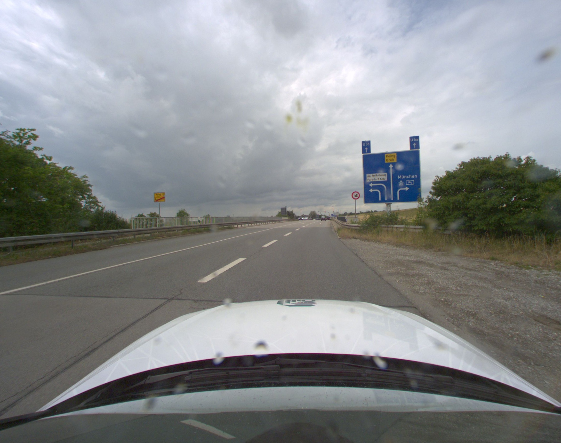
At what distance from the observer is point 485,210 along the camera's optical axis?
742 cm

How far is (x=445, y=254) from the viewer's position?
7.45 m

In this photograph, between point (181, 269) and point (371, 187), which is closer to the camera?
point (181, 269)

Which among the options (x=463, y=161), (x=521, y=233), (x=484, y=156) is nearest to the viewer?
(x=521, y=233)

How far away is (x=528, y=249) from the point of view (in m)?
6.12

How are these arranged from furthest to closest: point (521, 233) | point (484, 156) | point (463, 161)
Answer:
point (463, 161) → point (484, 156) → point (521, 233)

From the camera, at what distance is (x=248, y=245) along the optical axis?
11654mm

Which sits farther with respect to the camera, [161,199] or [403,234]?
[161,199]

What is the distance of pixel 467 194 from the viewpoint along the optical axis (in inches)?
303

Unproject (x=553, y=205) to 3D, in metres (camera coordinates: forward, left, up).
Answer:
(6.05, -7.53, 0.42)

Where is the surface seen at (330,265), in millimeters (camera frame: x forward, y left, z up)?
(6514, -1396, -1213)

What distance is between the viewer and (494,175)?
6859mm

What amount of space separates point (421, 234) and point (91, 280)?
11.6 m

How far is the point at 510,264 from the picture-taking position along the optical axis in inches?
219

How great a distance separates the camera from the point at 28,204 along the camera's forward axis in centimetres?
1284

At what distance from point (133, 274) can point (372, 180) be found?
14618mm

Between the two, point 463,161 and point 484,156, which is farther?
point 463,161

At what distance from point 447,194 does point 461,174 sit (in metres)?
1.65

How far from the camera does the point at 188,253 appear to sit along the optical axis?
9.38 m

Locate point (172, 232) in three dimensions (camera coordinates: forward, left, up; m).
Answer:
(17.28, 7.65, -0.76)

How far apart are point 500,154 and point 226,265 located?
9.75 meters

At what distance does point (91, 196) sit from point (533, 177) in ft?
103

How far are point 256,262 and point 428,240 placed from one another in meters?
7.14
